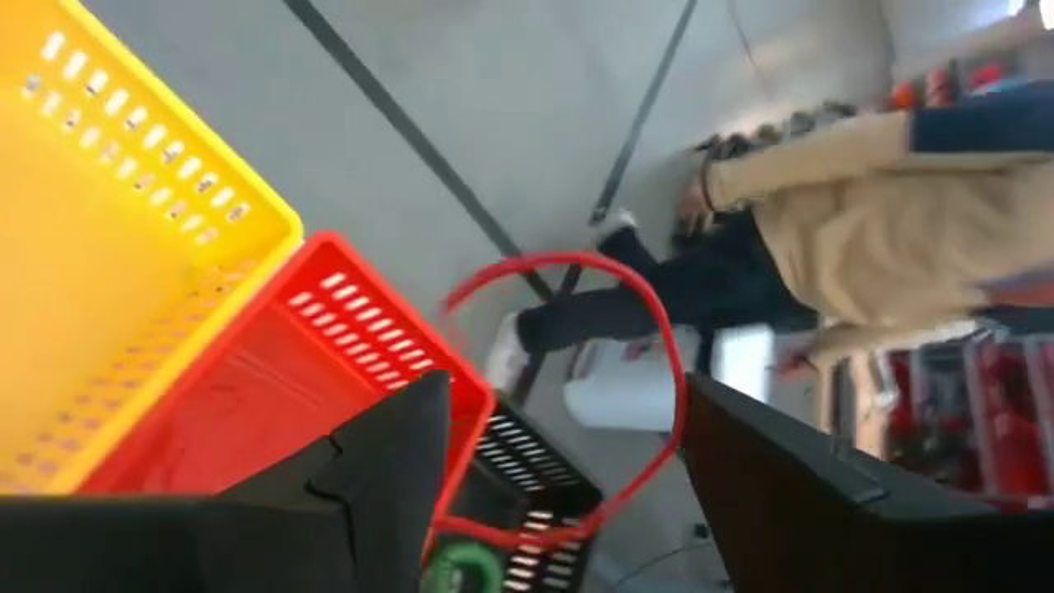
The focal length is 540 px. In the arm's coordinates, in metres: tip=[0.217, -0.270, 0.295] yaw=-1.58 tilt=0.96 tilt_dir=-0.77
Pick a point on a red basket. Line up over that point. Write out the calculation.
Red basket: at (282, 387)
Going straight down, the gripper lands at: (261, 421)
Error right in the image ≈ 0.007 m
Error up in the image ≈ 0.015 m
Image right, in the arm's axes = (cos(yaw), sin(yaw)) = (cos(-1.58), sin(-1.58)) = (-0.009, -1.000)
Image up, in the arm's axes = (-sin(yaw), cos(yaw)) = (1.000, -0.009)
Move = error right × image right + error up × image up = 0.007 × (-0.009, -1.000) + 0.015 × (1.000, -0.009) = (0.015, -0.007) m
Target = tip + move = (0.217, -0.270) + (0.015, -0.007) = (0.232, -0.277) m
Distance to move = √(0.015² + (-0.007)²) = 0.017 m
Already lined up (within 0.02 m)? 0.017 < 0.02, so yes
